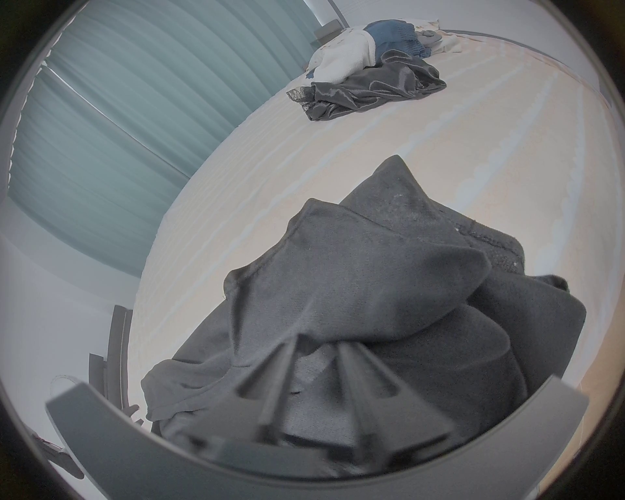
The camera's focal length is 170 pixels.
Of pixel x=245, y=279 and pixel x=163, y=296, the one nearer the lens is pixel x=245, y=279.
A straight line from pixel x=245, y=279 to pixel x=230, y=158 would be 522 mm long.
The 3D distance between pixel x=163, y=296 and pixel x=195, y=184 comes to 611 mm.
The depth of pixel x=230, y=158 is 508 mm.
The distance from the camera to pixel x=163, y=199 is 1217 mm.
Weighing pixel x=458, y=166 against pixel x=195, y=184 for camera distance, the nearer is pixel x=458, y=166.
